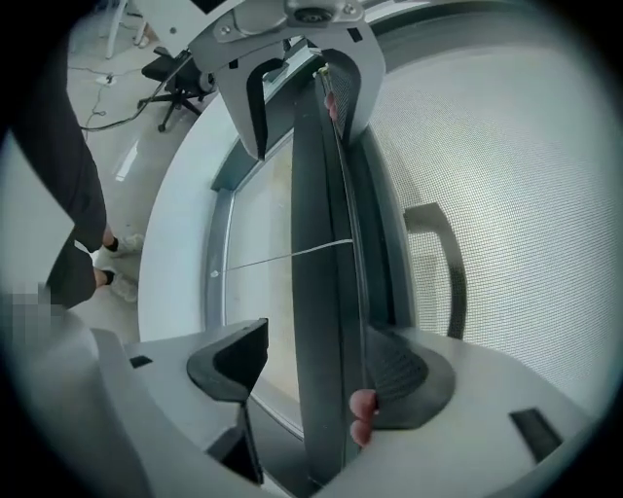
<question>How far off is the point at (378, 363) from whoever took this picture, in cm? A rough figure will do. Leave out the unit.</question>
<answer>7</answer>
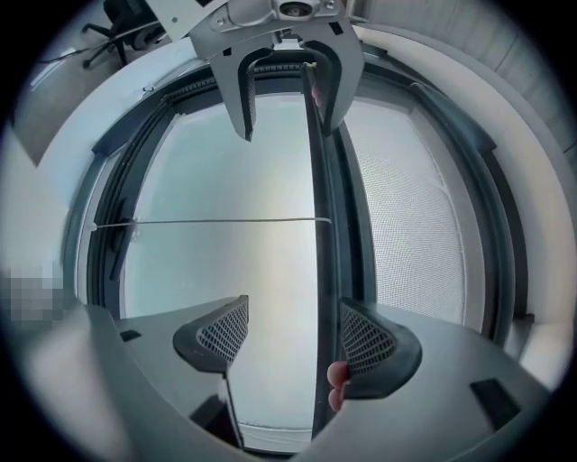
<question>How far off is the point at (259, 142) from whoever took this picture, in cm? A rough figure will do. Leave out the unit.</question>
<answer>23</answer>
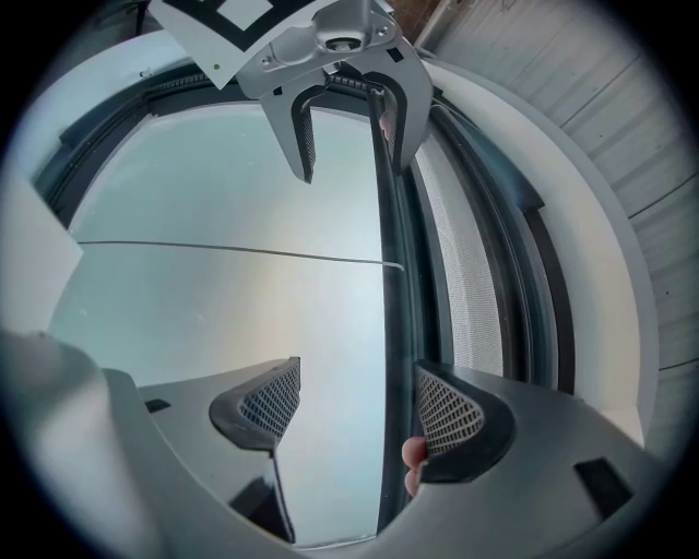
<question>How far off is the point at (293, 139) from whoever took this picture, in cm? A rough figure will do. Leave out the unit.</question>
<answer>11</answer>
